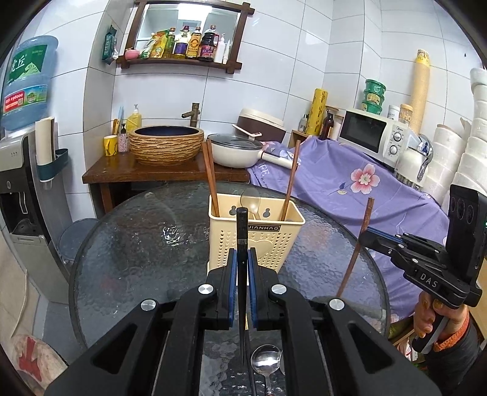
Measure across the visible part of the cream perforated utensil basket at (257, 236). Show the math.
Actual span ≈ 13.6 cm
Opposite edges: (209, 229), (300, 230)
Span in pixels = sqrt((300 - 209)^2 + (230 - 229)^2) = 91 px
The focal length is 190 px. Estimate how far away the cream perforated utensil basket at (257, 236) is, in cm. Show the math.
Distance from the camera = focal length * actual span / span in pixels = 190 * 13.6 / 91 = 28.4 cm
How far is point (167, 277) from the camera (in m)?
0.318
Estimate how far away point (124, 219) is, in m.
0.432
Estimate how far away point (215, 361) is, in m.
0.198
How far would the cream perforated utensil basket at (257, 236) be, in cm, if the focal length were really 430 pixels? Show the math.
Distance from the camera = focal length * actual span / span in pixels = 430 * 13.6 / 91 = 64.3 cm
